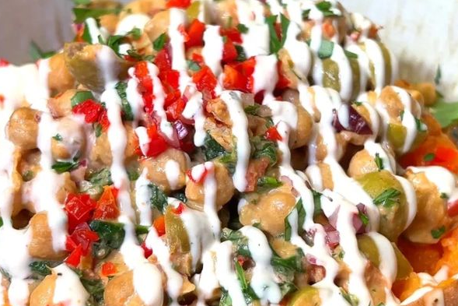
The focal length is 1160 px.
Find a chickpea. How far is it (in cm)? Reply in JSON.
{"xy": [429, 211], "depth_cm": 24.3}
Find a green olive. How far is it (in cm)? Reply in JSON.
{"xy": [387, 202], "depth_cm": 23.6}
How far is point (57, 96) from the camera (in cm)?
25.7
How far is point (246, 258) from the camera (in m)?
0.23
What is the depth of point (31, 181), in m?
0.24
